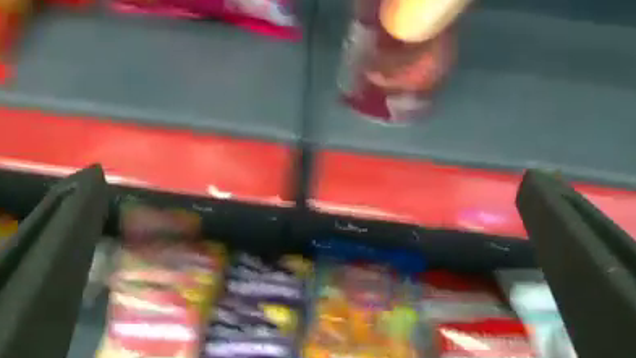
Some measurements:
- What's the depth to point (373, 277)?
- about 74.6 centimeters
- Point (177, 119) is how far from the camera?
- about 34.0 centimeters
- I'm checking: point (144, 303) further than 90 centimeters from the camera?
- no
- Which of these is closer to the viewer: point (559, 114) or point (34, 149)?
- point (34, 149)
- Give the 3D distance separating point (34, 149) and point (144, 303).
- about 36.4 centimeters
